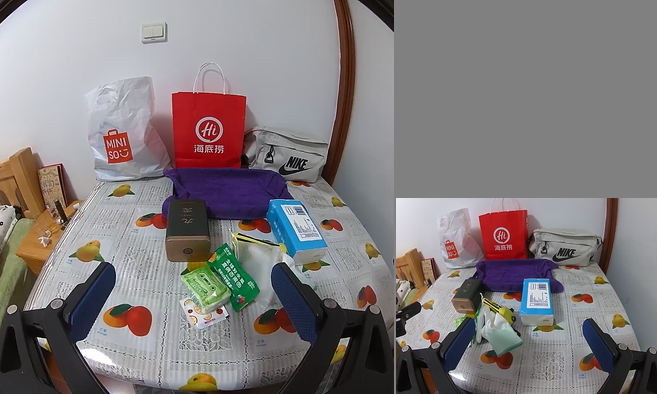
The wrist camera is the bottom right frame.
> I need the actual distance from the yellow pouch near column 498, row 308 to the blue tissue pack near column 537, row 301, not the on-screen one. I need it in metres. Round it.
I get 0.11 m.
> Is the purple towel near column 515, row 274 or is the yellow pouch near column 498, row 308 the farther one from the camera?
The purple towel lies farther out.
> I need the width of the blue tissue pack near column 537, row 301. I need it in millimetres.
Maybe 87 mm.
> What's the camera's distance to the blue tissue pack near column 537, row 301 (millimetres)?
Somewhere near 355 mm.
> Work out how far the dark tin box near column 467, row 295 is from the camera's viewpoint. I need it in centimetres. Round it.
37 cm from the camera.
